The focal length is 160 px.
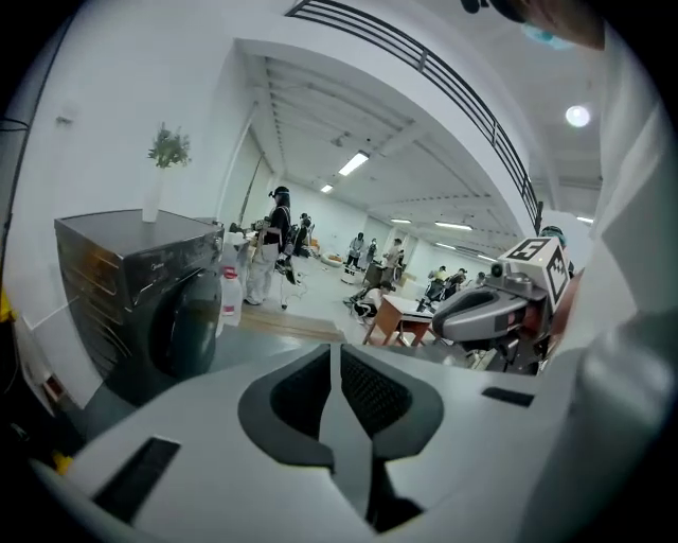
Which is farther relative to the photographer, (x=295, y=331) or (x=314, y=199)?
(x=314, y=199)

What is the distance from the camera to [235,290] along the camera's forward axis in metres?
1.190

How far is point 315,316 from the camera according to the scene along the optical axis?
225.9cm

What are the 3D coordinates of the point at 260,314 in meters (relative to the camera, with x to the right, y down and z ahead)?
(-0.873, 0.490, 1.631)

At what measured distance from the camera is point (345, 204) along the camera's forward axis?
188.14 inches

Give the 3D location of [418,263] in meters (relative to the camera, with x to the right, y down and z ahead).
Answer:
(2.471, -0.208, 4.638)

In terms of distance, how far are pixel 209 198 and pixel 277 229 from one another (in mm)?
904

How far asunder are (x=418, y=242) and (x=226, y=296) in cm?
493.5

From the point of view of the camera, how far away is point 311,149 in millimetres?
2845

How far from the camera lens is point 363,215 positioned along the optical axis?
481.5 cm

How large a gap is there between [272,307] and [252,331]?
2.922ft

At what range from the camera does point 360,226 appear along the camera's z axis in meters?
4.862

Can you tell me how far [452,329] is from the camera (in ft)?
0.435

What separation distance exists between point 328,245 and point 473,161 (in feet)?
13.671

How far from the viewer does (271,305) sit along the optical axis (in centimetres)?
212.0

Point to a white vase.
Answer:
(159,175)

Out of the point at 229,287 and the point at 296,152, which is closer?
the point at 229,287

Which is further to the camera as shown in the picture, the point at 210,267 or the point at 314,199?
the point at 314,199
